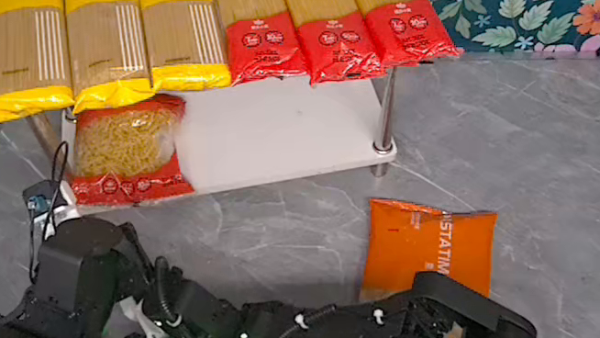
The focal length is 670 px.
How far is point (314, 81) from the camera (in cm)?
70.8
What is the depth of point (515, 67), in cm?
121.7
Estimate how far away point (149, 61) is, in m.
0.722
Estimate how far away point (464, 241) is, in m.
0.954
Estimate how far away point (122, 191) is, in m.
0.939
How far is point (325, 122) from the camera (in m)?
1.055
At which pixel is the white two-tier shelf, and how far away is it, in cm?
(235, 138), 102.4 cm
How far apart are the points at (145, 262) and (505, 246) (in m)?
0.550
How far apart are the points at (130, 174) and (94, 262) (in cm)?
38.8
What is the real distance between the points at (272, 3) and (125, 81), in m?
0.189
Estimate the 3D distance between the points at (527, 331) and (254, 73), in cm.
36.1
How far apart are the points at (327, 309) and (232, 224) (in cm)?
40.4
